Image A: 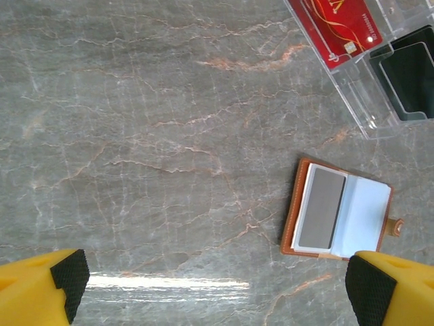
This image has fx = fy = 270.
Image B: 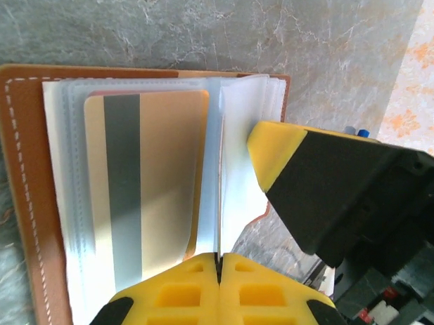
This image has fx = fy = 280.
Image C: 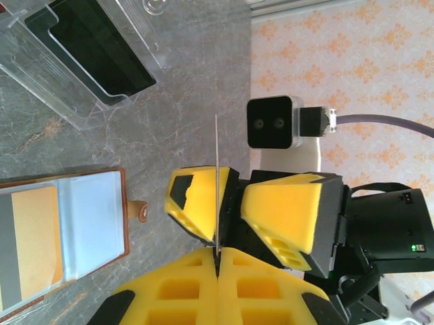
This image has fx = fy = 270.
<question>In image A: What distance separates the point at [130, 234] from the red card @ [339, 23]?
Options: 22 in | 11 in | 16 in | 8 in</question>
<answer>11 in</answer>
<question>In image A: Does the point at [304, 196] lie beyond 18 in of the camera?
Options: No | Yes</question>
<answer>No</answer>
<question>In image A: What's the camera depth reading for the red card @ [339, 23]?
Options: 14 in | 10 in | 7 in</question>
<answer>10 in</answer>
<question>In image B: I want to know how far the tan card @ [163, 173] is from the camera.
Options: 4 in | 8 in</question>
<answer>4 in</answer>
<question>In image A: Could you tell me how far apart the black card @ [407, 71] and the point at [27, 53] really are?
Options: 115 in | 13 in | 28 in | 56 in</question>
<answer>13 in</answer>
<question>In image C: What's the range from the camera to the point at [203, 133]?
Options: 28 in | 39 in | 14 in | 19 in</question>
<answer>19 in</answer>
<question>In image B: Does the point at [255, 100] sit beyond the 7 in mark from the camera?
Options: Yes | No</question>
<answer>No</answer>
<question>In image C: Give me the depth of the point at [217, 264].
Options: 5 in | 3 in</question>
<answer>3 in</answer>
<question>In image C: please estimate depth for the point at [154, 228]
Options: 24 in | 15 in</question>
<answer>15 in</answer>
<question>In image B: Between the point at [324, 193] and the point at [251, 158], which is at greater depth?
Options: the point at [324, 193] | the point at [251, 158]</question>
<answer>the point at [251, 158]</answer>
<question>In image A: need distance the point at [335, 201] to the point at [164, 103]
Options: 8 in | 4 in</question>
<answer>8 in</answer>
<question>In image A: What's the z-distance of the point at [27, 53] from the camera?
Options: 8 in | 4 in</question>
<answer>8 in</answer>
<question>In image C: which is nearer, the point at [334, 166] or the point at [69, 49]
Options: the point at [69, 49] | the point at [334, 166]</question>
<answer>the point at [69, 49]</answer>
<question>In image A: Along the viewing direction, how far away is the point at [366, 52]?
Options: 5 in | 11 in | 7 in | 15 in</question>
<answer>11 in</answer>
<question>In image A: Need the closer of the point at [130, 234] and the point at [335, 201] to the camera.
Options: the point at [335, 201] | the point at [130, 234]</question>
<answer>the point at [130, 234]</answer>
